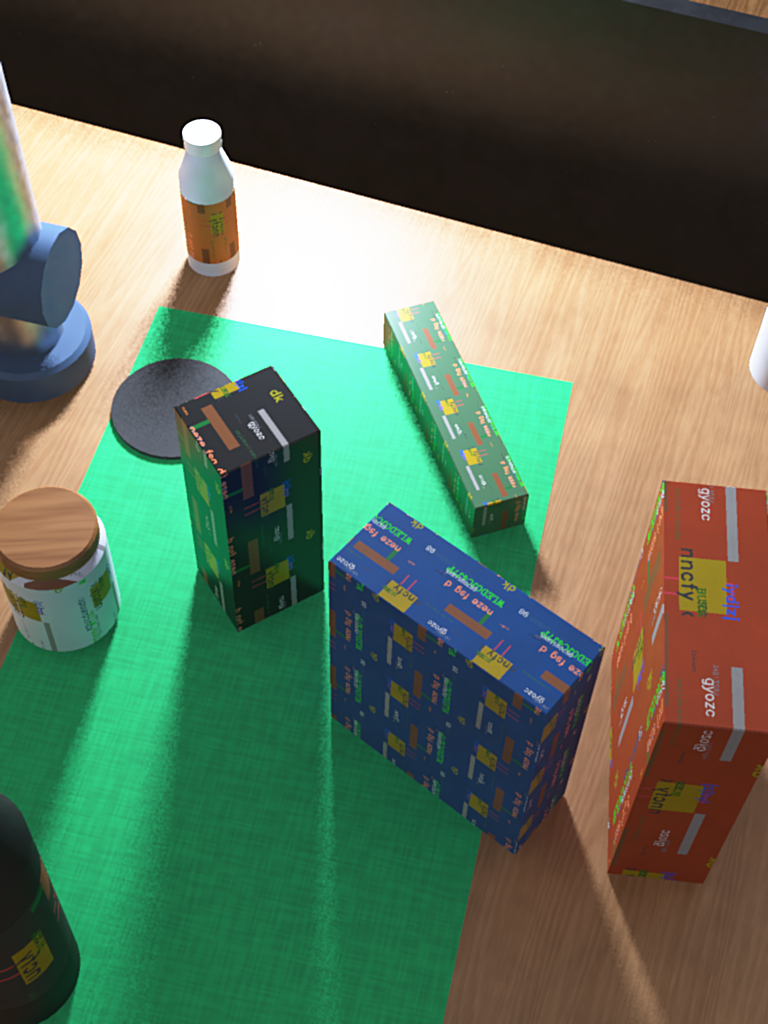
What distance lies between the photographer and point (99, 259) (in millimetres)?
1300

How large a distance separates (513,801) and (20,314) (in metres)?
0.526

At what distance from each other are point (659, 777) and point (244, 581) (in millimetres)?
327

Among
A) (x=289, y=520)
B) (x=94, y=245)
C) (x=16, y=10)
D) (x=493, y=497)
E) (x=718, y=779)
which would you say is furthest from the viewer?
(x=16, y=10)

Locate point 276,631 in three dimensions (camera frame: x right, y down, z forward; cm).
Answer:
(-7.8, 8.7, 108.2)

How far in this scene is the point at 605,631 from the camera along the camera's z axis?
1.089 m

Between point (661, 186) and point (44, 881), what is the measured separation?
0.848 meters

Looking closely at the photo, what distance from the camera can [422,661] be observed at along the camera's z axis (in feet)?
2.908

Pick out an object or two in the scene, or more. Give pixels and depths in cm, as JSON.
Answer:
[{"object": "box", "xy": [689, 683], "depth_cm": 82.1}, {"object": "jar", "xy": [57, 569], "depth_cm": 98.6}]

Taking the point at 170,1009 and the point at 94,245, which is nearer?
the point at 170,1009

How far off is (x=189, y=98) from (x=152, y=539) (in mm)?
546

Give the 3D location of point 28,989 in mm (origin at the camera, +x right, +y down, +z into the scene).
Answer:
(-208, 279, 868)

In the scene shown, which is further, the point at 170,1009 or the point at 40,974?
the point at 170,1009

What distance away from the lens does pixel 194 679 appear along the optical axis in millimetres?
1058

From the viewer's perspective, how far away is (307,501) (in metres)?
1.003

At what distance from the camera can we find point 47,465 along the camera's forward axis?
1.167m

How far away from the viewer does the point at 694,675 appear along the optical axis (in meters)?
0.824

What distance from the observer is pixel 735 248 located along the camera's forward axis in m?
1.375
